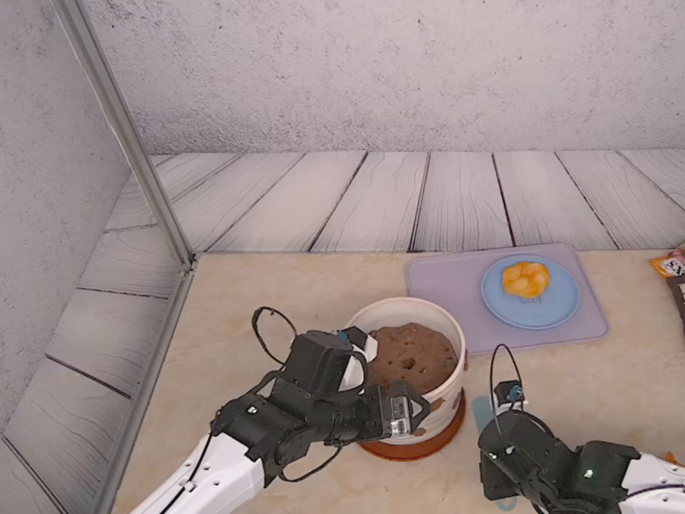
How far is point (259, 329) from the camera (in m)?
0.636
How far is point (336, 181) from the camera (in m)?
1.125
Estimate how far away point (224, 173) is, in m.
1.115
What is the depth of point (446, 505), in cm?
88.3
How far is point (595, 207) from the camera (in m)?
1.186
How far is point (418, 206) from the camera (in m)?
1.173
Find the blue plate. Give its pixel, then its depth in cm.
(523, 291), 113.2 cm
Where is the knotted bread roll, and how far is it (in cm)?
(524, 278), 113.8 cm
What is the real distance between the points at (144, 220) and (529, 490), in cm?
90.4
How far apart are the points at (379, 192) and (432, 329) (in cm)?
34.6
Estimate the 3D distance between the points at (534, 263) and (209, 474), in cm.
82.5
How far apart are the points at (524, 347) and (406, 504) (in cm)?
36.3
